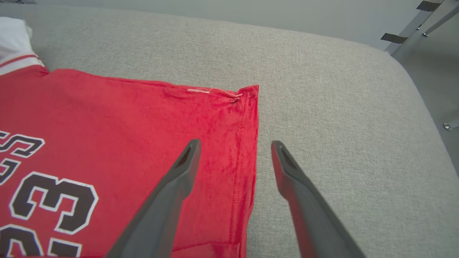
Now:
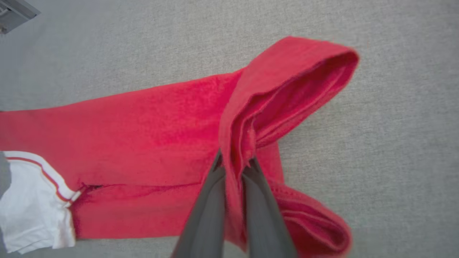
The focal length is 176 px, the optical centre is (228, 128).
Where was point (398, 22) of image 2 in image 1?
[351, 175]
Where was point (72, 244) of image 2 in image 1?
out of view
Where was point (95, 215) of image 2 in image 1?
out of view
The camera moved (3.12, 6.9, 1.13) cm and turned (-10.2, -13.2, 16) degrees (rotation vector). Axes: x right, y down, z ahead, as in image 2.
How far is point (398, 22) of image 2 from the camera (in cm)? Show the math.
Match in image 1: (351, 175)
Lens distortion: too large to triangulate
Depth ≈ 14.4 cm
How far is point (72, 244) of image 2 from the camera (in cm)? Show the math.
Match in image 1: out of view, so can't triangulate
Depth ≈ 16.7 cm
